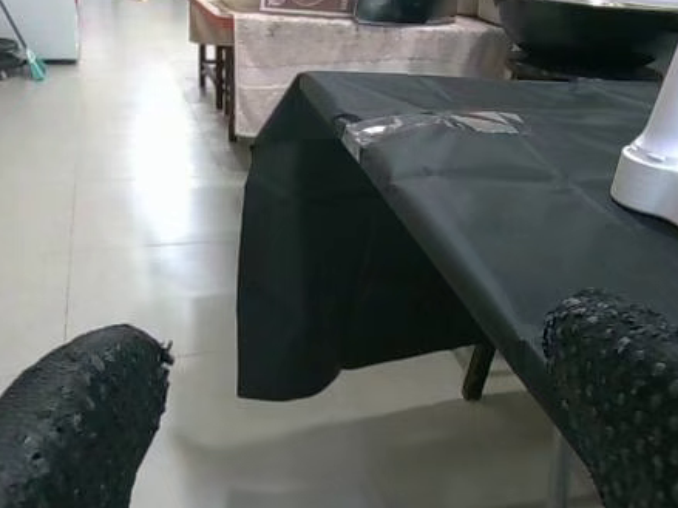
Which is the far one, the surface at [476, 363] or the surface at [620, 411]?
surface at [476, 363]
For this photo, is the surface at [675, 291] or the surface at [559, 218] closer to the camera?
surface at [675, 291]
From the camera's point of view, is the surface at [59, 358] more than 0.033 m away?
Yes.
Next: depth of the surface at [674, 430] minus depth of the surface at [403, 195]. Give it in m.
-0.426
